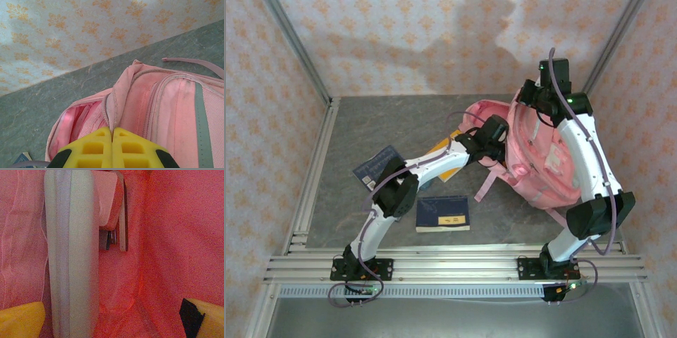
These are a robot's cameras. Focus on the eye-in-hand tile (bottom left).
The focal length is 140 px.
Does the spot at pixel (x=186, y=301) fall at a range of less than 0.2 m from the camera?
yes

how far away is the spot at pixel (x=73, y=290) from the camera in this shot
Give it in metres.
0.097

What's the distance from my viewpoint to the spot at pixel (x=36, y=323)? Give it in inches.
3.4

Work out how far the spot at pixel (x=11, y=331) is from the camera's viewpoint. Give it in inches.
2.6

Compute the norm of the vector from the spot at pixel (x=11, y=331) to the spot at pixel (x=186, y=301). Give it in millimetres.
97

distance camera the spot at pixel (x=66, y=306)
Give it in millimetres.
101

